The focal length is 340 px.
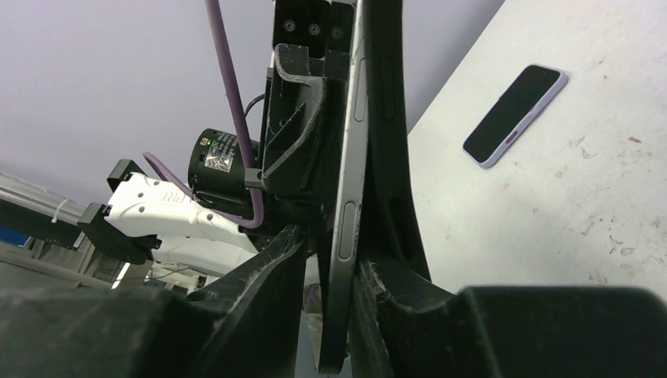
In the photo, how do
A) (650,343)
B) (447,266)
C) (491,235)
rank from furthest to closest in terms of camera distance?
(447,266)
(491,235)
(650,343)

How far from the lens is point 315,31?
0.24 metres

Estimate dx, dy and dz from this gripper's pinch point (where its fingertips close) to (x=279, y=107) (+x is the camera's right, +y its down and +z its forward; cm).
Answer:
(-2.8, -6.7, 5.7)

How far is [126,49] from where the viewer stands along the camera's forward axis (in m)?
0.61

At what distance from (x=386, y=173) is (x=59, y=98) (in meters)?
0.77

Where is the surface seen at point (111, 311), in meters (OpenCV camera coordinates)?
(-0.021, 0.011, 0.032)

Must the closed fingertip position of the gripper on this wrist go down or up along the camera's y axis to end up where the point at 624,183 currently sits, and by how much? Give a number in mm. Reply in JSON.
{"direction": "up", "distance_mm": 23}

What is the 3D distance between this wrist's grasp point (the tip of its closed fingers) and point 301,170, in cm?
3.4

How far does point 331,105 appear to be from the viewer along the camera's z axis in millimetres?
132

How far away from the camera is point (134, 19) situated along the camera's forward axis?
1.950 feet

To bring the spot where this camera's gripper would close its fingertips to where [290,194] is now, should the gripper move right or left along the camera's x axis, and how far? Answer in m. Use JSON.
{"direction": "left", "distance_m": 0.020}

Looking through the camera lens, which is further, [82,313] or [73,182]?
[73,182]

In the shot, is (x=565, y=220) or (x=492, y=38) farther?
(x=492, y=38)

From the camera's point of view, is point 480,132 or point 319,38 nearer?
point 319,38

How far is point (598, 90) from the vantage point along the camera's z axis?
37.9 cm

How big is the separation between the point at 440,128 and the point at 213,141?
1.514 ft

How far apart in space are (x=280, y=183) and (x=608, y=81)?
0.40 meters

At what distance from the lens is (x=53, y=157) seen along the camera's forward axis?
68.3 cm

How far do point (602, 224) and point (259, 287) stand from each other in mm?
359

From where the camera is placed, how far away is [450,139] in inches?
22.95

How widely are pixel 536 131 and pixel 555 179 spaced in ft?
0.27

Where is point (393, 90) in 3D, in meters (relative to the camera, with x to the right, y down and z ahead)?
(0.018, -0.028, 0.096)

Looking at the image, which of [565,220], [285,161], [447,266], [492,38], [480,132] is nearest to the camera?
[285,161]

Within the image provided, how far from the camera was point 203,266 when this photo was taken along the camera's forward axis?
46.3 cm

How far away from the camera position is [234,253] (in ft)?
1.52

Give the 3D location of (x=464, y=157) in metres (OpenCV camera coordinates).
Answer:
(0.207, -0.049, 0.529)

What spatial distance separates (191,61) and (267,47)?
144mm
